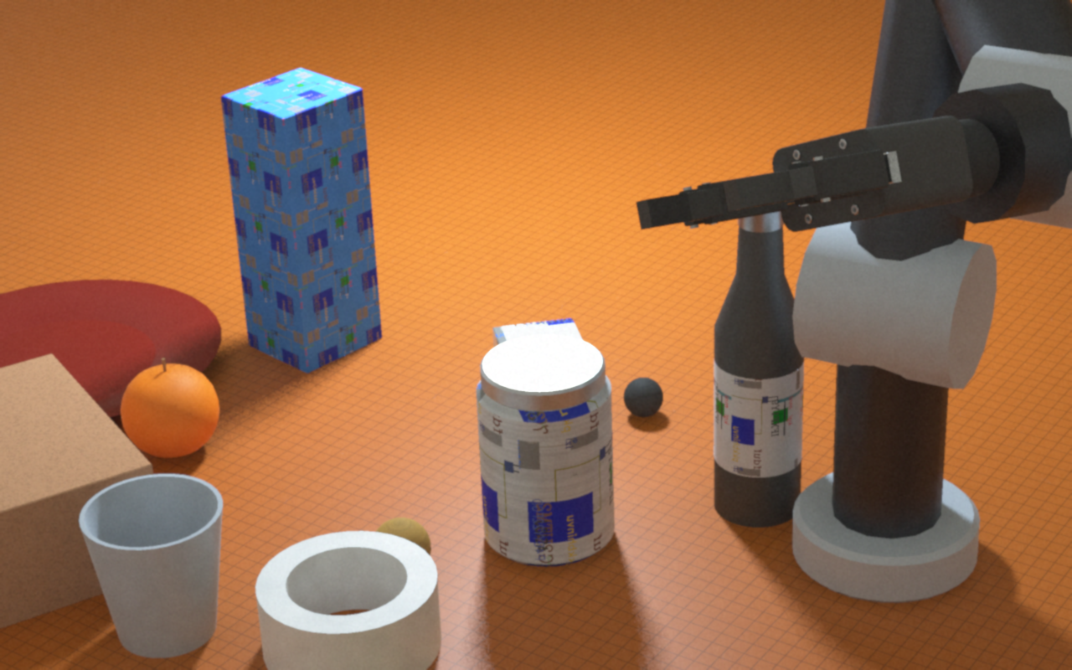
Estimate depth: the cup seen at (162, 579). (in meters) 1.30
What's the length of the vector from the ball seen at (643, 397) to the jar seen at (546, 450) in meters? 0.22
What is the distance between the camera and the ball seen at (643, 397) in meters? 1.56
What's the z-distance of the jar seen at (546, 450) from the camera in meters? 1.36
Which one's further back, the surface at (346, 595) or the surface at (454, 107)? surface at (454, 107)
